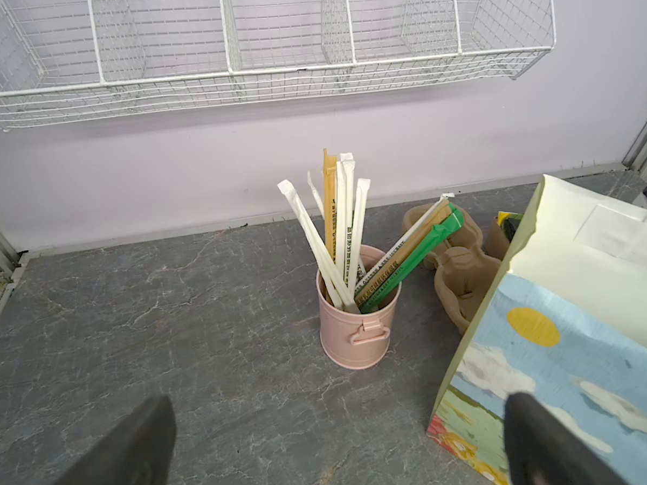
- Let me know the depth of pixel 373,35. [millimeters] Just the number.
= 483
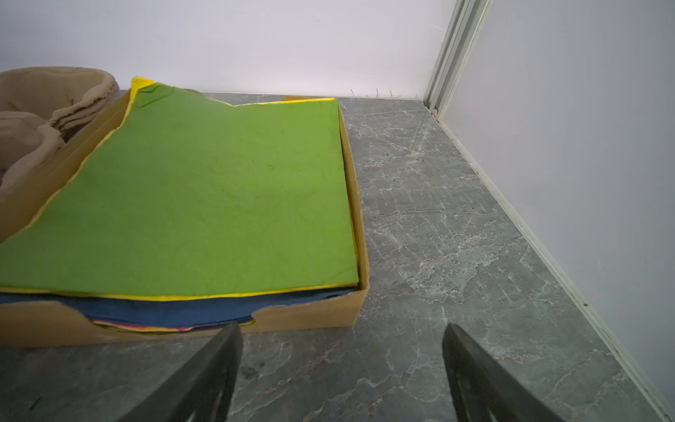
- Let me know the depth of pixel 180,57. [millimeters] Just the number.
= 359
